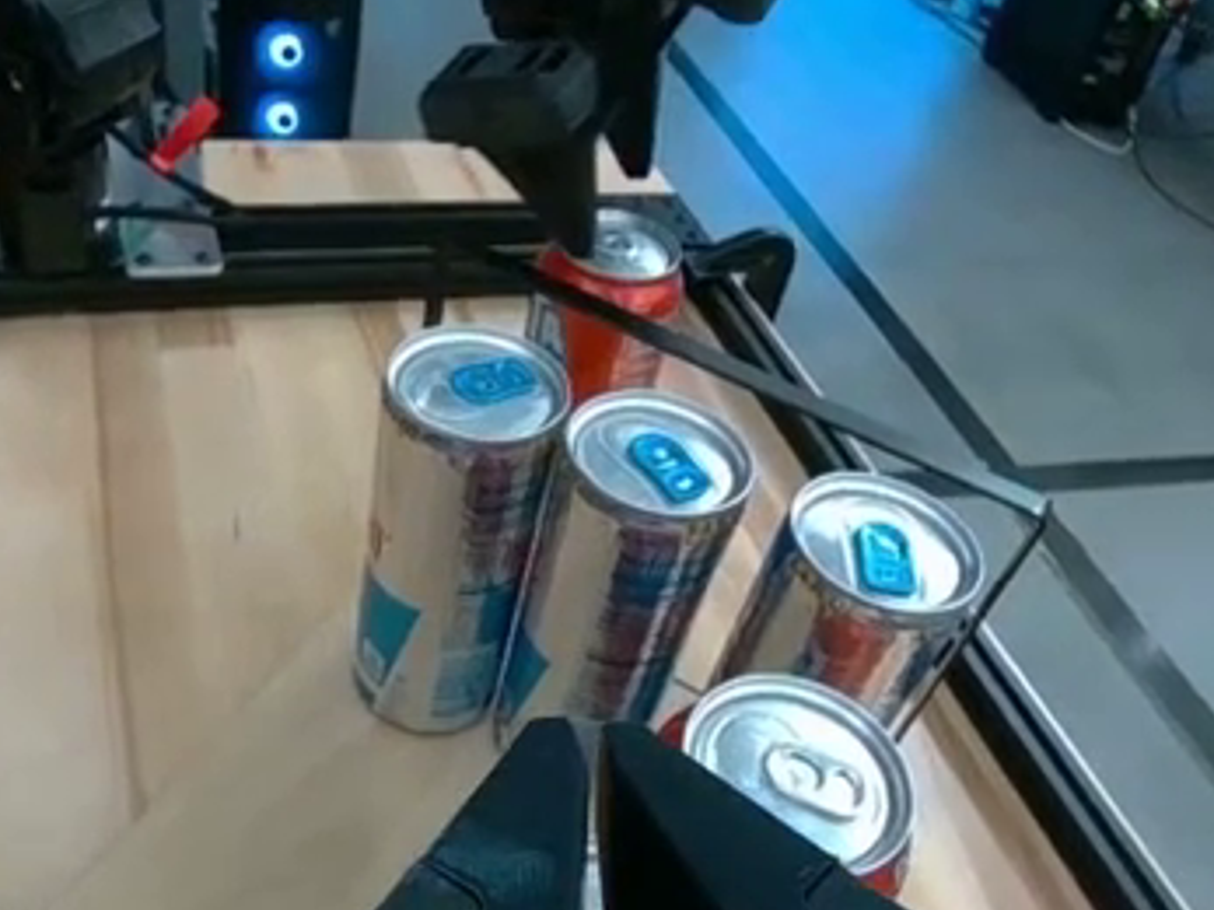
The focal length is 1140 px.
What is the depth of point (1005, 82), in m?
3.44
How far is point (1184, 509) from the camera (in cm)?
209.6
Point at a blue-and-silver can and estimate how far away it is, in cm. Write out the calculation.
Location: (477, 383)
Edges: (373, 511), (529, 550)
Apparent span = √((529 - 373)² + (550 - 511)²) = 161 px
Physical span ≈ 4.7 cm
Depth = focal length · physical span / apparent span = 1140 · 4.7 / 161 = 33.3 cm
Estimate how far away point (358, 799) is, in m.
0.38
